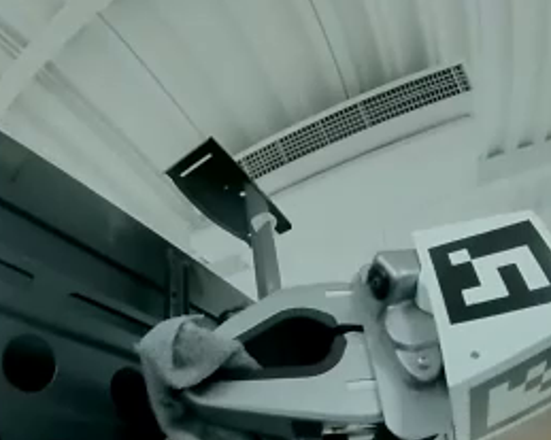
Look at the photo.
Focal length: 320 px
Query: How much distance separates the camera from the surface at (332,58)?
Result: 1.53 m
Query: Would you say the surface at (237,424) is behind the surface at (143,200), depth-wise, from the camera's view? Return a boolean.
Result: false
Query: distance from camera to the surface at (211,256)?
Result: 1.93 m
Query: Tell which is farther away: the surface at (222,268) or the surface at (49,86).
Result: the surface at (222,268)
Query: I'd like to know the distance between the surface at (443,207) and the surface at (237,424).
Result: 2.09 m
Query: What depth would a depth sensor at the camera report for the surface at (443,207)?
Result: 1.94 m
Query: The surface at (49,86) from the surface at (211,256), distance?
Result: 1.25 m
